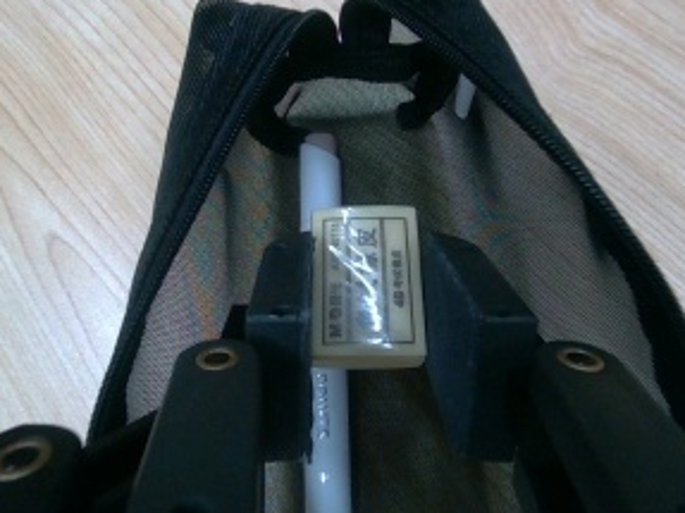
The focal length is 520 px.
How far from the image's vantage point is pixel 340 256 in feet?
0.361

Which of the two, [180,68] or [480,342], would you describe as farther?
[180,68]

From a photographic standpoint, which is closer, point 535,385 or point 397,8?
point 535,385

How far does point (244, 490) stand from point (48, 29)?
207mm

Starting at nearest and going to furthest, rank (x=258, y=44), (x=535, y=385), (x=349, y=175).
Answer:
(x=535, y=385), (x=258, y=44), (x=349, y=175)

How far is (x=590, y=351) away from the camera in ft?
0.244

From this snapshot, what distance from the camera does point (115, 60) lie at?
18.7cm

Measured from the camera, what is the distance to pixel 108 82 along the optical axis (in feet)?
0.604

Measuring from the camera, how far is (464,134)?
169mm

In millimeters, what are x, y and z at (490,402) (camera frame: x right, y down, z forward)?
(22, 22, 78)

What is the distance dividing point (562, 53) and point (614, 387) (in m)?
0.144

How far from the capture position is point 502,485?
143 mm

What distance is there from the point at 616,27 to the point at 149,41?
16.4cm

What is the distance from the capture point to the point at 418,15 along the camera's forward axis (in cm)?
11.0

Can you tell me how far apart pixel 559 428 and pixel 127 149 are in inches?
6.39

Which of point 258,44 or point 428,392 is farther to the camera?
point 428,392

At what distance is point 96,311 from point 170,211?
3.62 inches

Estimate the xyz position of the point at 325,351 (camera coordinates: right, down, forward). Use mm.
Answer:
(-3, 18, 98)

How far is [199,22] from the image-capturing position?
115 millimetres

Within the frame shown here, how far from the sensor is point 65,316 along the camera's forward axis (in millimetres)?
162

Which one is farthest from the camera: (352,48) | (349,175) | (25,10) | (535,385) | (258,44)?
(25,10)

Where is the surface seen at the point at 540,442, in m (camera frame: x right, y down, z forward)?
(0.027, 0.026, 0.073)

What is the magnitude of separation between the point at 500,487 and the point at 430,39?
116mm
